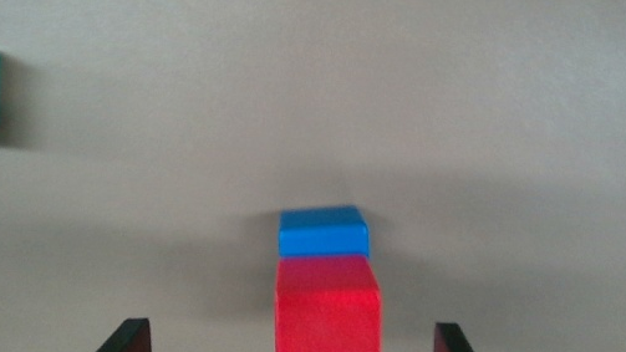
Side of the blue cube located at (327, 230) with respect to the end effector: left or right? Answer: right
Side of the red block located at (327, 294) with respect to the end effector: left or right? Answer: right
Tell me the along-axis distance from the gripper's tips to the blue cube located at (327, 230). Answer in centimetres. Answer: 10.2 cm
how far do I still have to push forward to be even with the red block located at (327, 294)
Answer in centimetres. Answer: 5.1 cm
